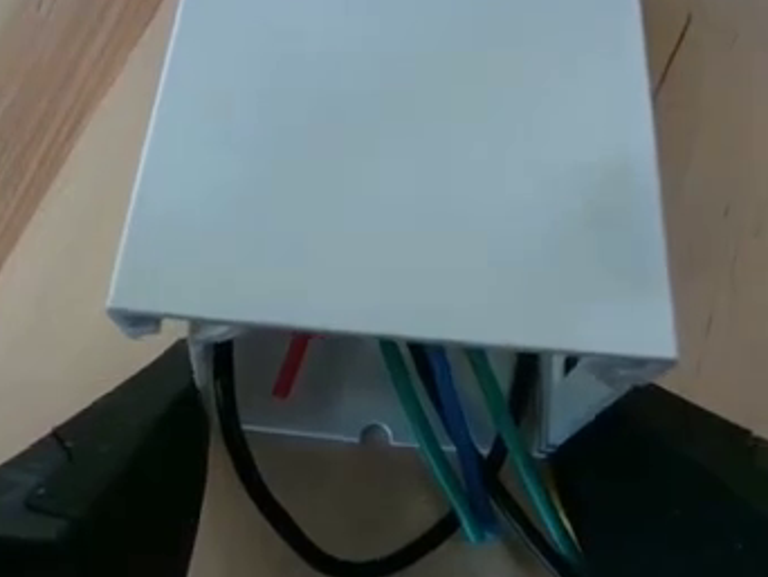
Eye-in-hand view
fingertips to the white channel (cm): 4.6
